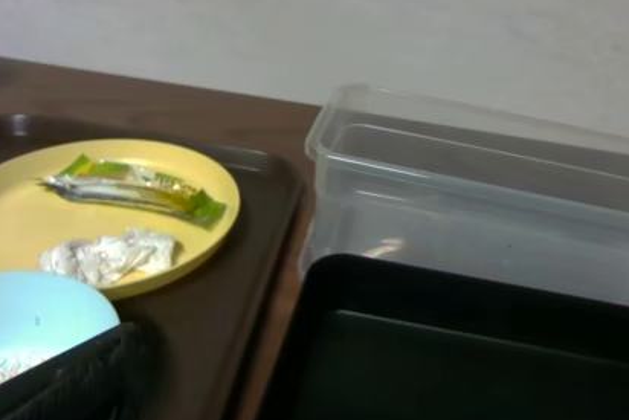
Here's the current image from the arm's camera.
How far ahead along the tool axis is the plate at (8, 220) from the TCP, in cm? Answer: 22.3
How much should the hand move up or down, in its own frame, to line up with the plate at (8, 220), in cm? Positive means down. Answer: 8.7
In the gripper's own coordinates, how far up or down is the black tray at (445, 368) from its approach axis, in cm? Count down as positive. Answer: 15.1
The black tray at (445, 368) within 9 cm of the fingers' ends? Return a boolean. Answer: false
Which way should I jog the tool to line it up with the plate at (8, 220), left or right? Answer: left
